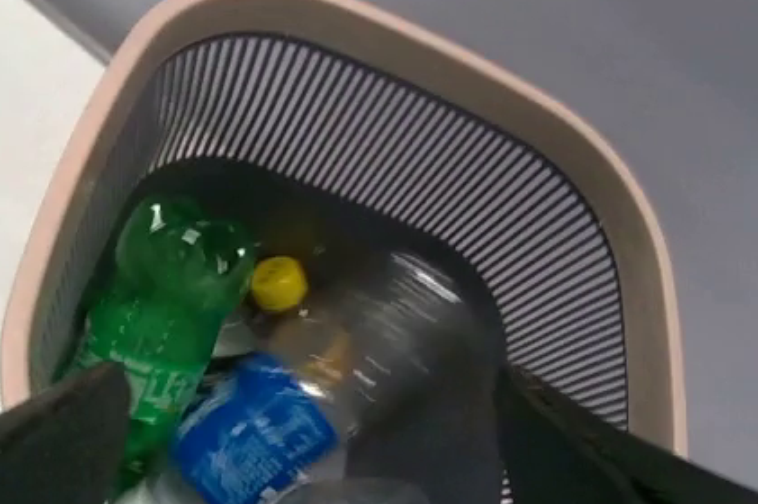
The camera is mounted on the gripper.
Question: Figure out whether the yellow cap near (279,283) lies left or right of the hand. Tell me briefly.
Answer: Left, that's it.

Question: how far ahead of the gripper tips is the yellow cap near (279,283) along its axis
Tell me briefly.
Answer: About 205mm.

